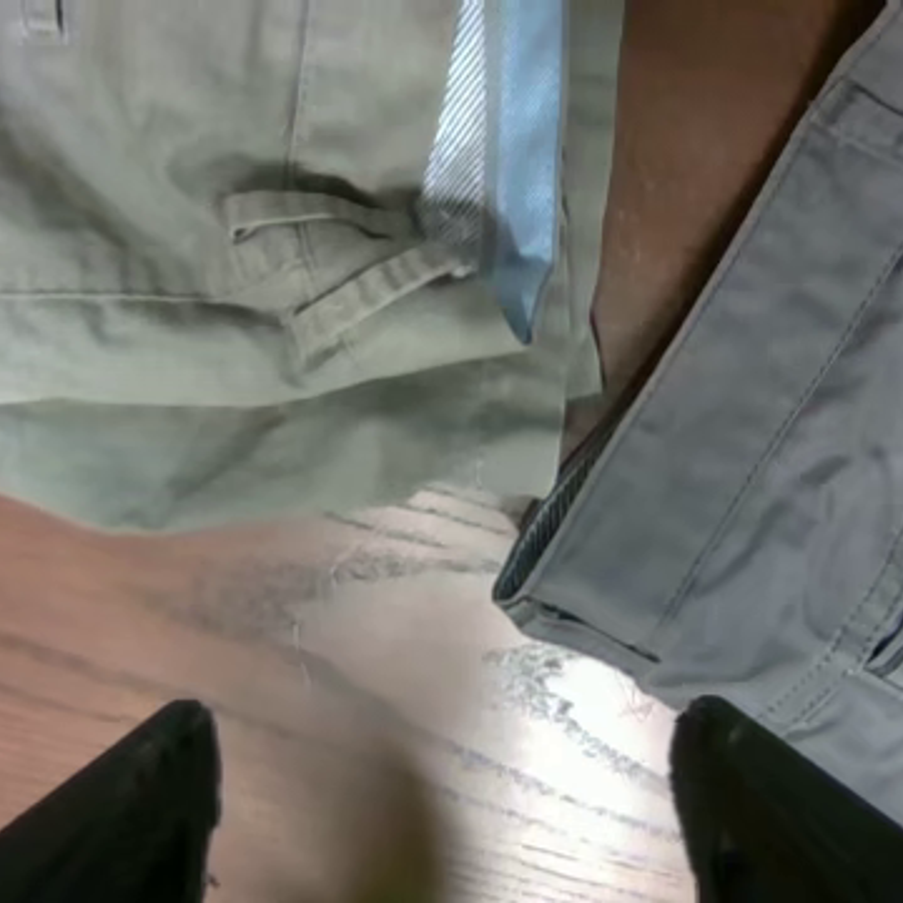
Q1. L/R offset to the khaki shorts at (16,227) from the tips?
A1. Left: 104mm

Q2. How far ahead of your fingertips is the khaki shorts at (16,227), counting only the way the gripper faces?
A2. About 130mm

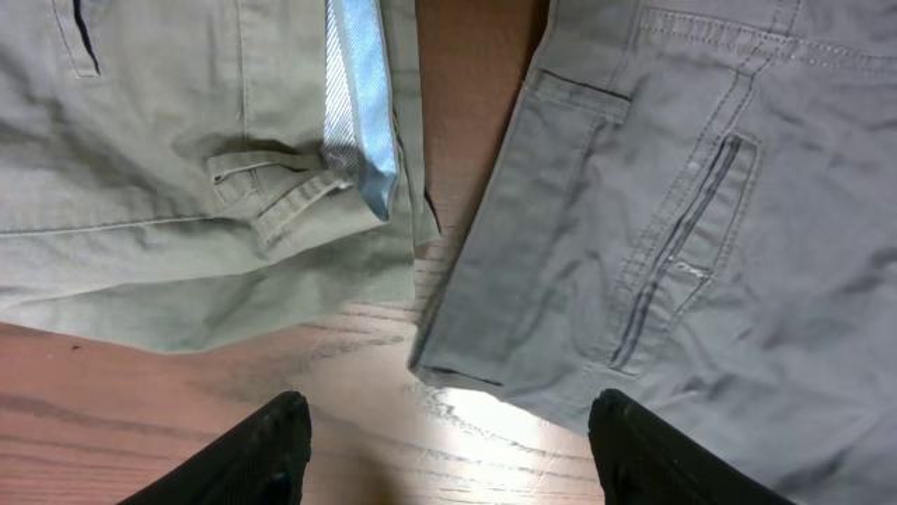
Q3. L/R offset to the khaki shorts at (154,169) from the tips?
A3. Left: 131mm

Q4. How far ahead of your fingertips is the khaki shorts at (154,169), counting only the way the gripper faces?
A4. About 125mm

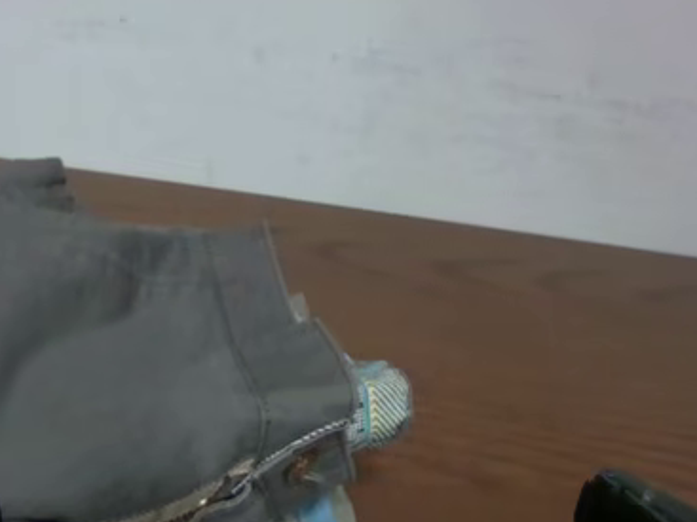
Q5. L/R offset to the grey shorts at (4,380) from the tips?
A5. Left: 128mm

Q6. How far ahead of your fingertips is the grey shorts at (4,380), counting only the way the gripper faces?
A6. About 158mm

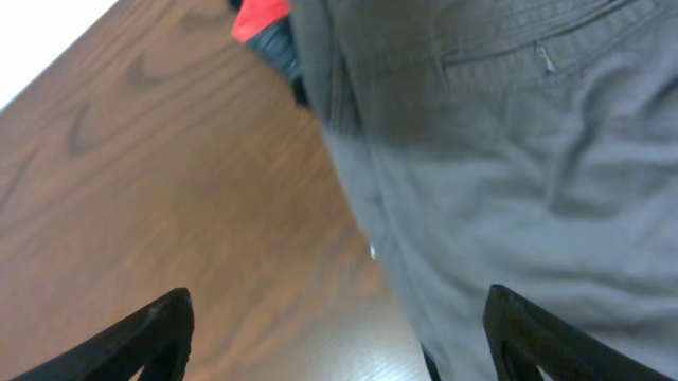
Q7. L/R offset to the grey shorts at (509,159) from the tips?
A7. Right: 118mm

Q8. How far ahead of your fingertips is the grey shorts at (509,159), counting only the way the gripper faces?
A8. About 151mm

